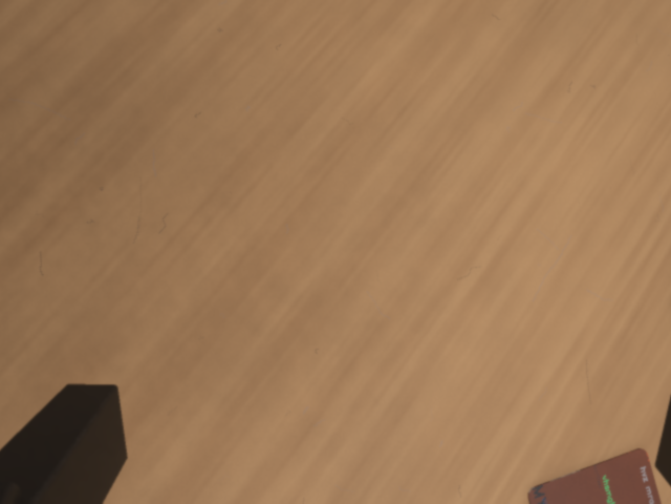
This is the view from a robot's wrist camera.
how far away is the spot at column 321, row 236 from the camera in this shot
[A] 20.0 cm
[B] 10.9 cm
[A] 20.0 cm
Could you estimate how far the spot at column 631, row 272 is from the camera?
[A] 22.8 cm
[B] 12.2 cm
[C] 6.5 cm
[A] 22.8 cm
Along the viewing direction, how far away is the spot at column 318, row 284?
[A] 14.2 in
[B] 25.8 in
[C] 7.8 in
[C] 7.8 in
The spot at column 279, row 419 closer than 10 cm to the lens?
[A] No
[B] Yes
[A] No
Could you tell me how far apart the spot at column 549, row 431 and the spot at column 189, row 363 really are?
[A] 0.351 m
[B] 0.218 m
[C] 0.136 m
[C] 0.136 m
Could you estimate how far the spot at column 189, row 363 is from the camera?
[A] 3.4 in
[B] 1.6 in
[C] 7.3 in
[C] 7.3 in
